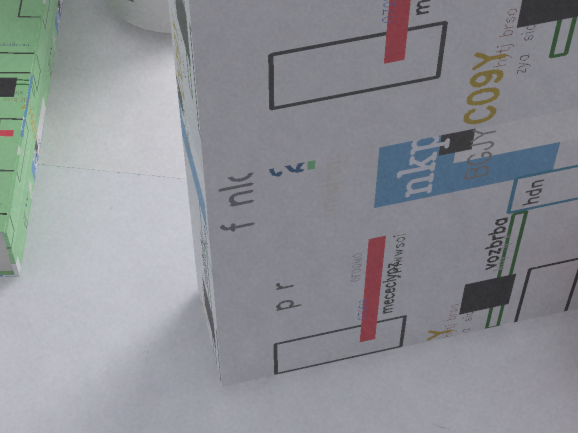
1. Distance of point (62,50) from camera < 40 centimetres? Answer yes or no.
no
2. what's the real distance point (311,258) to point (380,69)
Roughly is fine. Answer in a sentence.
The vector from point (311,258) to point (380,69) has a length of 10 centimetres.
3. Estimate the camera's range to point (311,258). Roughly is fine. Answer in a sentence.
Point (311,258) has a depth from the camera of 48 centimetres.
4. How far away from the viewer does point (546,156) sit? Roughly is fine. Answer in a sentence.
Point (546,156) lies at roughly 46 centimetres from the camera.
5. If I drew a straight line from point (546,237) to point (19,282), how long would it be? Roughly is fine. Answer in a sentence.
The segment joining point (546,237) and point (19,282) has a length of 22 centimetres.
